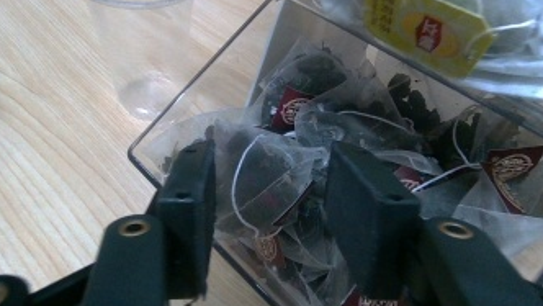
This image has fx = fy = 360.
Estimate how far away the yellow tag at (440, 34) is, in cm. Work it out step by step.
True size ≈ 3.2 cm
Opposite edges: (365, 1), (481, 53)
Apparent size = √((481 - 365)² + (53 - 1)²) = 127 px
Distance from the camera = focal length × true size / apparent size = 360 × 3.2 / 127 = 9.1 cm
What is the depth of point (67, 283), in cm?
6.5
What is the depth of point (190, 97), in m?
0.275
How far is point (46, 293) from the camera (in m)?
0.062
